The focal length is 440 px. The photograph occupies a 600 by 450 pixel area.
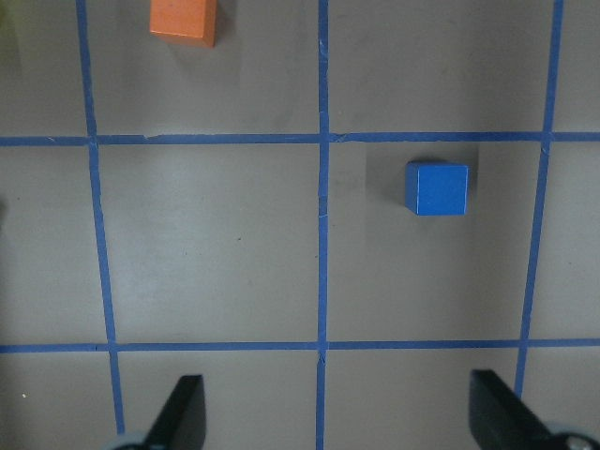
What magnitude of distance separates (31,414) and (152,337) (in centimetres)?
18.3

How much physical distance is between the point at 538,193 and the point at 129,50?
458 mm

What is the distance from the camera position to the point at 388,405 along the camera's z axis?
1.735 ft

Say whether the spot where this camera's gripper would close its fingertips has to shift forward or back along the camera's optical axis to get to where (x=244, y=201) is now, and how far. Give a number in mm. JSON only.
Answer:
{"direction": "forward", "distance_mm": 314}

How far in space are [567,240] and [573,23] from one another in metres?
0.23

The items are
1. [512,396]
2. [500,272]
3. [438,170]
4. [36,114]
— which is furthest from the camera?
[500,272]

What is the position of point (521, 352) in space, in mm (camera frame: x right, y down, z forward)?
(261, 150, 515)

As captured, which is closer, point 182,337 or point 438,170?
point 438,170

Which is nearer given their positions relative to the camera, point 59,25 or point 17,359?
point 59,25

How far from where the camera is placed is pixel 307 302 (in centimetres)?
49.9

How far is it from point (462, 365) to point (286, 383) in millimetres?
211

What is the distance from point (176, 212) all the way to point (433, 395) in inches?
14.65

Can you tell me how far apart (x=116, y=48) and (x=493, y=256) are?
0.46 meters

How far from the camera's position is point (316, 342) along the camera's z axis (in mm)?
510

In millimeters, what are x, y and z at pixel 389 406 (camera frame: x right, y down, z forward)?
(107, 219, 529)

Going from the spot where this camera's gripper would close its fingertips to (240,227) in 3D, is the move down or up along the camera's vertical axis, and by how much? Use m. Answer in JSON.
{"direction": "up", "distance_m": 0.057}

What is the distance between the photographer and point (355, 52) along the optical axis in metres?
0.44

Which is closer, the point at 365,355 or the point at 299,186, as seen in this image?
the point at 299,186

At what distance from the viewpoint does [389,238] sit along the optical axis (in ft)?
1.59

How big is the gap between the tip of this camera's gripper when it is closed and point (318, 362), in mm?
370

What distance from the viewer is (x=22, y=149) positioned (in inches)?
18.16

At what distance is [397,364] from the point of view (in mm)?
517

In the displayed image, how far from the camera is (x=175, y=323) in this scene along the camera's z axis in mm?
503

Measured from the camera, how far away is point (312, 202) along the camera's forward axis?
475 mm

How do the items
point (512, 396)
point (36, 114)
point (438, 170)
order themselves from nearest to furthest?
1. point (512, 396)
2. point (438, 170)
3. point (36, 114)

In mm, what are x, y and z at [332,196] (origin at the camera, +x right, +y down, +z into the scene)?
(34, -33, 474)

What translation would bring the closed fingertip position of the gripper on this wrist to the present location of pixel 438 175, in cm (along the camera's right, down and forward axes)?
(12.0, -10.7, 26.0)
